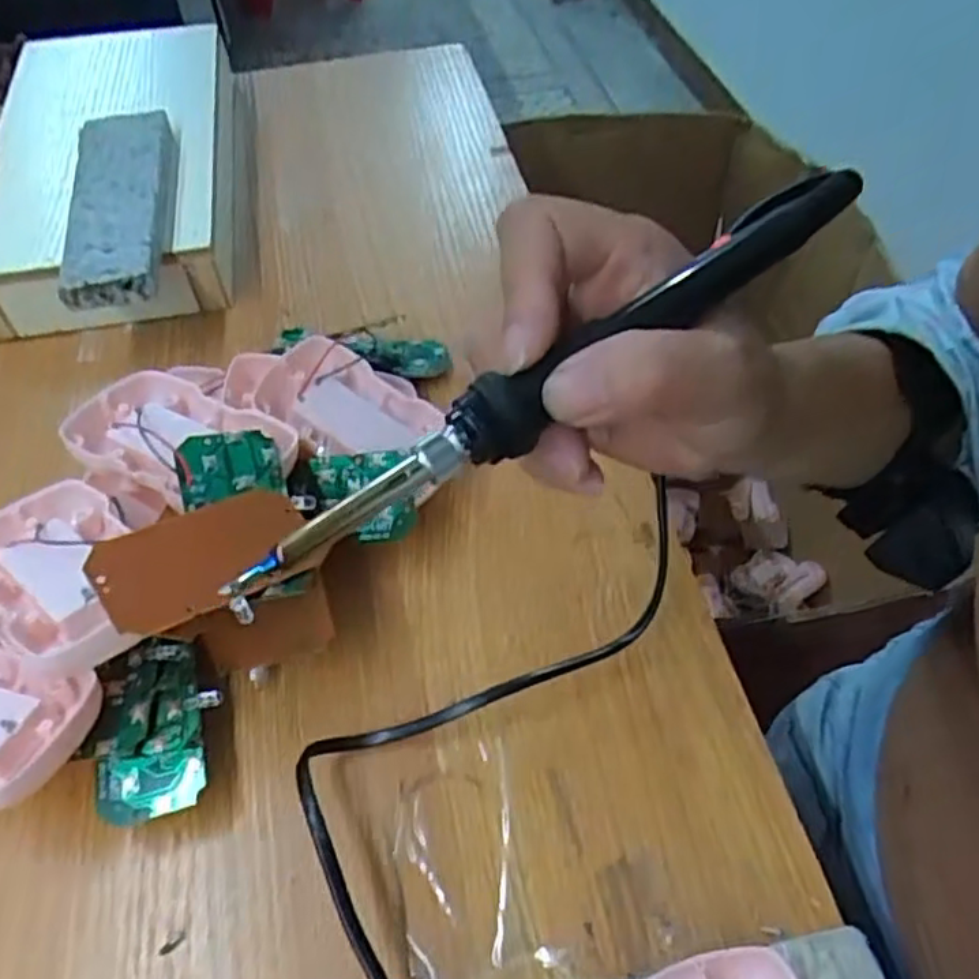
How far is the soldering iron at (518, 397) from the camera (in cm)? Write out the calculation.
Edge pixels: (257, 590), (803, 179)
Real size across the view ~ 18.2 cm
Size in the image = sqrt((803 - 257)**2 + (590 - 179)**2) = 683 px
Focal length ~ 830 px
Distance from the camera = focal length * real size / size in the image = 830 * 18.2 / 683 = 22.1 cm
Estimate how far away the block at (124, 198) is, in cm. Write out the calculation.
Edge pixels: (135, 113), (106, 308)
Real size across the view ~ 10.6 cm
Size in the image = sqrt((135 - 106)**2 + (308 - 113)**2) = 197 px
Distance from the camera = focal length * real size / size in the image = 830 * 10.6 / 197 = 44.7 cm
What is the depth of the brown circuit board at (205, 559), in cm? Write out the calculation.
Edge pixels: (99, 599), (304, 522)
Real size across the view ~ 7.6 cm
Size in the image = sqrt((304 - 99)**2 + (599 - 522)**2) = 219 px
Distance from the camera = focal length * real size / size in the image = 830 * 7.6 / 219 = 28.8 cm
